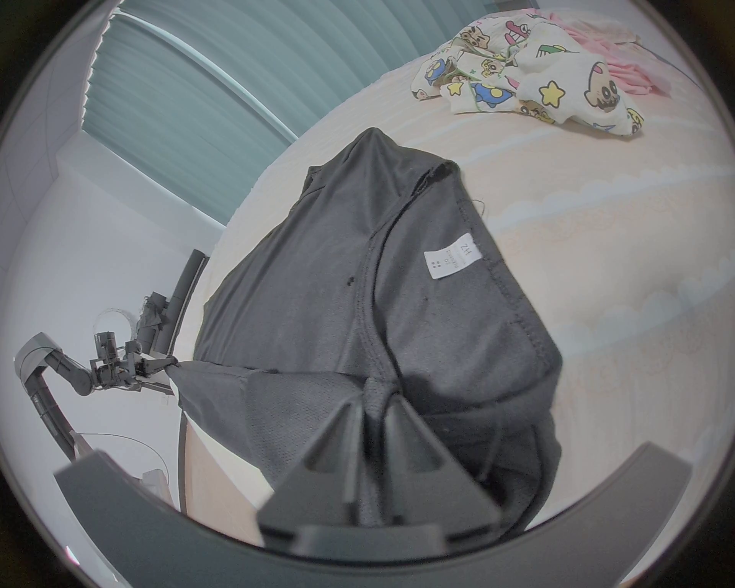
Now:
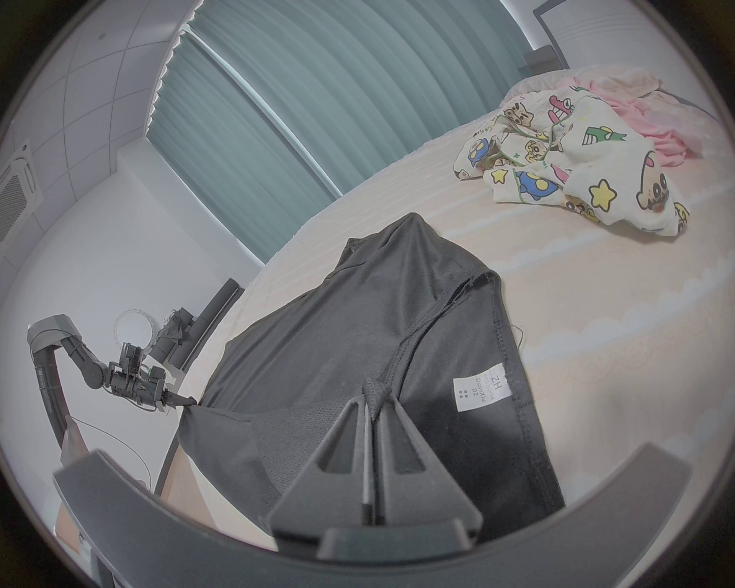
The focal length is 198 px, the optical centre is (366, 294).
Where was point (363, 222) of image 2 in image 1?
[323, 154]
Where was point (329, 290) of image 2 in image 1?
[295, 218]
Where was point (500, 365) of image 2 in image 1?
[467, 235]
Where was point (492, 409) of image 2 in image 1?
[466, 272]
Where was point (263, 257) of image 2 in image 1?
[223, 219]
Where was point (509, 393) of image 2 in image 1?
[479, 256]
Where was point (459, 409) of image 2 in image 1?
[434, 277]
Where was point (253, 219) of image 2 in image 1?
[206, 182]
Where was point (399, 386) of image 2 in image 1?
[374, 273]
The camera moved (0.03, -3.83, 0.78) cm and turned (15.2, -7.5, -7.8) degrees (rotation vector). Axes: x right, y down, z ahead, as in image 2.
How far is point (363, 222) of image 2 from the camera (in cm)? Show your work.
In image 1: (323, 154)
Lens distortion: too large to triangulate
Estimated depth: about 46.4 cm
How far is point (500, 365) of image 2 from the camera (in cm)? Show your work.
In image 1: (467, 235)
Lens distortion: too large to triangulate
Estimated depth: about 9.8 cm
